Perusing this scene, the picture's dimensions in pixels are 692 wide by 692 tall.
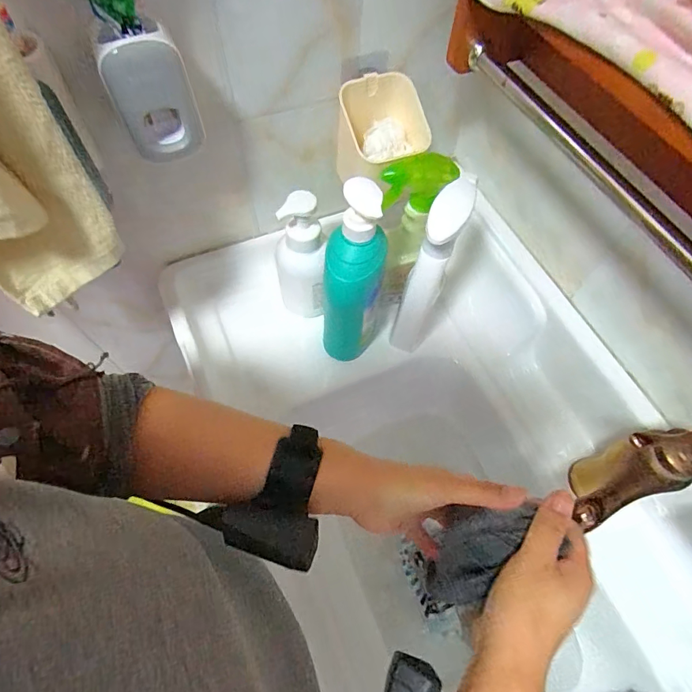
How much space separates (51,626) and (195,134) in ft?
1.395

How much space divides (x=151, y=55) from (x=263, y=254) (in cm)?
32.3

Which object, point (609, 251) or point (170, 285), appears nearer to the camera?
point (609, 251)

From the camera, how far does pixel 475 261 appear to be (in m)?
0.635

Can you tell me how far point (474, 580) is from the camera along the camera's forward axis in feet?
1.089

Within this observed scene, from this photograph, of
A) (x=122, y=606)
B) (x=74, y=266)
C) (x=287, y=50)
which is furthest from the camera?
(x=287, y=50)

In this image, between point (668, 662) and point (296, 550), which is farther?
point (668, 662)

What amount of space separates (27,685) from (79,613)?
2.5 centimetres

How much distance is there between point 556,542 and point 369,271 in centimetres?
30.2

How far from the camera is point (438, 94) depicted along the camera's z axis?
58.6 centimetres

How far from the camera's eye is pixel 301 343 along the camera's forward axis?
0.666m

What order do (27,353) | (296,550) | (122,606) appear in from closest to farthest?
(122,606) → (27,353) → (296,550)

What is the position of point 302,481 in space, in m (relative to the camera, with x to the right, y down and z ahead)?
(-0.033, 0.103, 0.327)

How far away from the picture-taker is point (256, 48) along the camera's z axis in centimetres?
46.3

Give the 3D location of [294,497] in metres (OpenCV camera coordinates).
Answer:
(-0.038, 0.113, 0.323)

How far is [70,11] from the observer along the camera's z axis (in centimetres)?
35.9

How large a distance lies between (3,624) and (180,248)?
565mm

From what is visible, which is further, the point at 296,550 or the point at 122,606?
the point at 296,550

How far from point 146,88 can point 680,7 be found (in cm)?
40.7

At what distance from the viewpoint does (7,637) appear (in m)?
0.147

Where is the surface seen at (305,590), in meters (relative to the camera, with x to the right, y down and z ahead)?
(-0.052, 0.317, 0.561)

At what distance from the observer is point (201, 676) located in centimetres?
18.7

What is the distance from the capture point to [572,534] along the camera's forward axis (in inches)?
12.82
